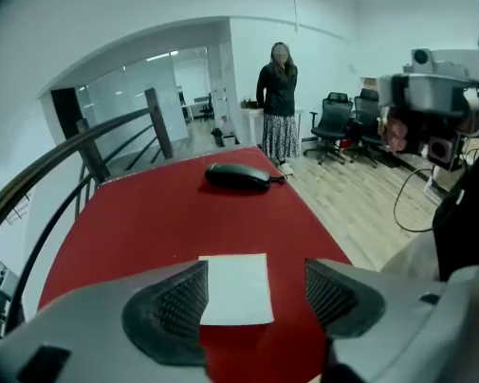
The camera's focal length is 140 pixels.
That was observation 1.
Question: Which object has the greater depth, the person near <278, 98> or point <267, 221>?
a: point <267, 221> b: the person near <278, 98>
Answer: b

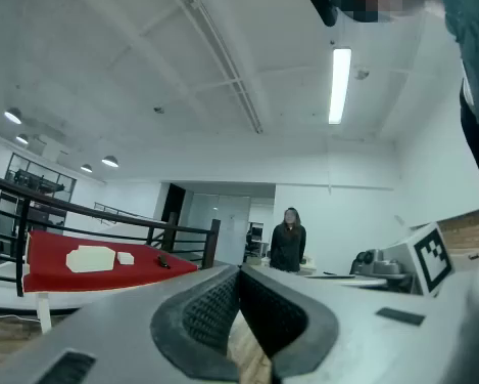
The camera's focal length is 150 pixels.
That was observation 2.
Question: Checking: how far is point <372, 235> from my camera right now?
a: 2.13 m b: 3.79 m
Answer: a

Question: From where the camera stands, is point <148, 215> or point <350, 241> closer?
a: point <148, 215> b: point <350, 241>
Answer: b

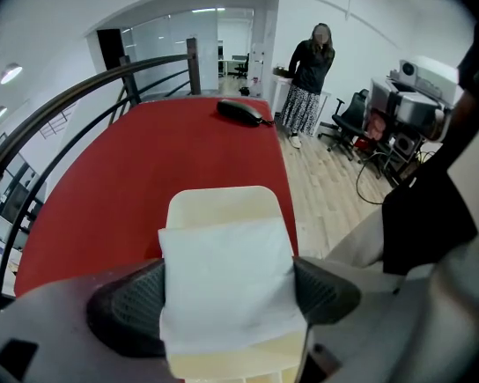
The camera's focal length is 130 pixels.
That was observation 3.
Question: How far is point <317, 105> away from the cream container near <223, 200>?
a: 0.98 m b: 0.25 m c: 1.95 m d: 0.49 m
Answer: c

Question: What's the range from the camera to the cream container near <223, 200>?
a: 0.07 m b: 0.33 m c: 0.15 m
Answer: c

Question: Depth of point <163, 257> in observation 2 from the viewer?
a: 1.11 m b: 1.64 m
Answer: a

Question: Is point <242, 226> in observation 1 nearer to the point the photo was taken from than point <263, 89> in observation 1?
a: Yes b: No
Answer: a

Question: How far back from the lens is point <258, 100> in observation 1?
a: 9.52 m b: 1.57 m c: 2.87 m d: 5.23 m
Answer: b

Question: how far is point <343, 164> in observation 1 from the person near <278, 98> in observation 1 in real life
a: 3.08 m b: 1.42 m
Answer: b

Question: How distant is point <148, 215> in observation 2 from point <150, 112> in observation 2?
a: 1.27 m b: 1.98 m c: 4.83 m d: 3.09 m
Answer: d

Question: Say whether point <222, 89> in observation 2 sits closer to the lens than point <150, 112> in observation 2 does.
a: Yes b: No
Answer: a

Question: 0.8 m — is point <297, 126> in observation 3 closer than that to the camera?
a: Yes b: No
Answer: b

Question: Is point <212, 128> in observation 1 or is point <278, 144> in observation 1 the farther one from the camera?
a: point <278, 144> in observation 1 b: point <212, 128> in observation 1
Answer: b

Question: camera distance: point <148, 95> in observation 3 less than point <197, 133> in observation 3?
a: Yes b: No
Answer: b

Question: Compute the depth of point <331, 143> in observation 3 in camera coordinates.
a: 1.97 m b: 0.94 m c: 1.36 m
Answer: a

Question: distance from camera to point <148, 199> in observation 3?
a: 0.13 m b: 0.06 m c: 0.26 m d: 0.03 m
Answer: c

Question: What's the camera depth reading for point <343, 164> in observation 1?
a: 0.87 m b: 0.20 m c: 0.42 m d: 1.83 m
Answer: d

